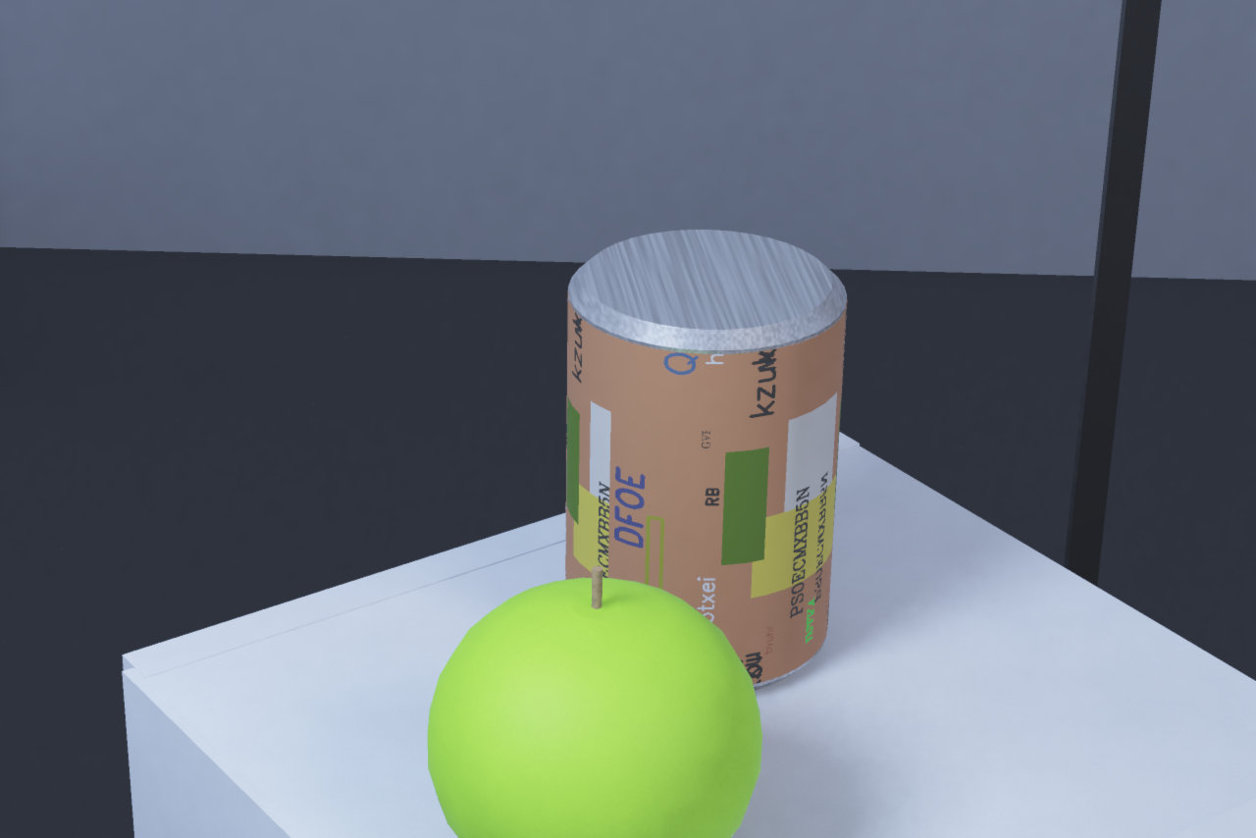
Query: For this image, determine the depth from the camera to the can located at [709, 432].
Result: 0.70 metres.
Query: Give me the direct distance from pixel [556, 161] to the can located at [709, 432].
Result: 3.33 metres.
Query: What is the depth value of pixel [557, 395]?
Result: 3.67 metres.
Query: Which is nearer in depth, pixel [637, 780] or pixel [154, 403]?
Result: Pixel [637, 780].
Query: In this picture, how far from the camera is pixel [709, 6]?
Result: 3.89 metres.
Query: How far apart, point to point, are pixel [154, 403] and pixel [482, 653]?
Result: 3.05 metres.
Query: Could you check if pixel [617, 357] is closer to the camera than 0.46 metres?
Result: Nope.
